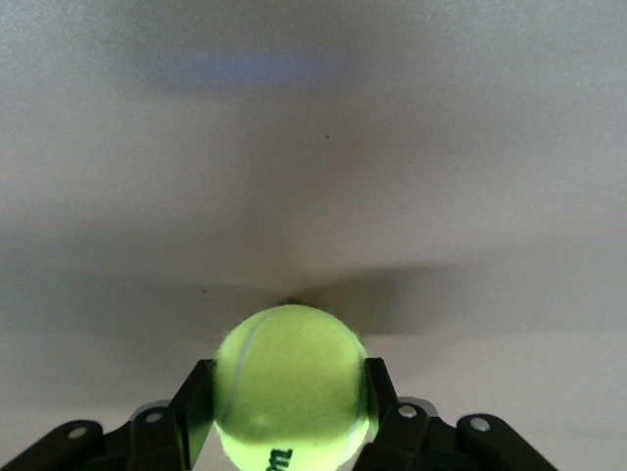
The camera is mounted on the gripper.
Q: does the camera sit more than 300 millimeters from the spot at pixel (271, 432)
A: No
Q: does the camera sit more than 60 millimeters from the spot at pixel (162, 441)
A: Yes
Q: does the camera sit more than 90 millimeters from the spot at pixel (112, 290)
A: Yes
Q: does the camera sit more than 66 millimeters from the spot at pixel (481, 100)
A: Yes
